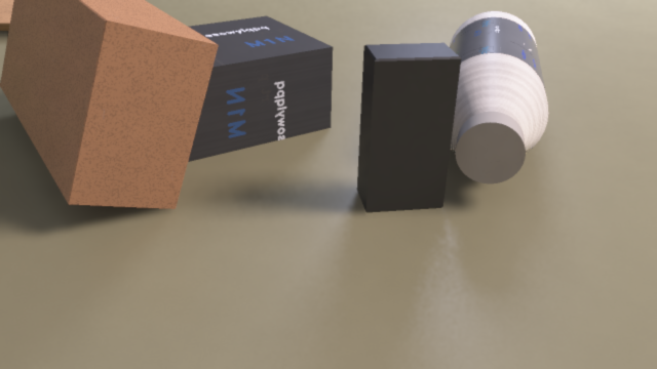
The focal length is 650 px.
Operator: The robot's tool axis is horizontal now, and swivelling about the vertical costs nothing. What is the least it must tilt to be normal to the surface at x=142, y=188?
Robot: 0 degrees
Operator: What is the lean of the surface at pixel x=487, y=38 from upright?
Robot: 78 degrees
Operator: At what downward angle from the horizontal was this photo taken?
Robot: 29 degrees
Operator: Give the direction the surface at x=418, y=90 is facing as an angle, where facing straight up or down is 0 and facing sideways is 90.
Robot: 90 degrees
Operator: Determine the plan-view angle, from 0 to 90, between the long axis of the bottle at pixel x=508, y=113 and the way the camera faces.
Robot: 12 degrees
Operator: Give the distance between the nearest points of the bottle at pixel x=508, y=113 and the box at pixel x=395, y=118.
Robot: 0.004 meters
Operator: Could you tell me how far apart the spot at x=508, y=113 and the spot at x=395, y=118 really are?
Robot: 0.058 meters
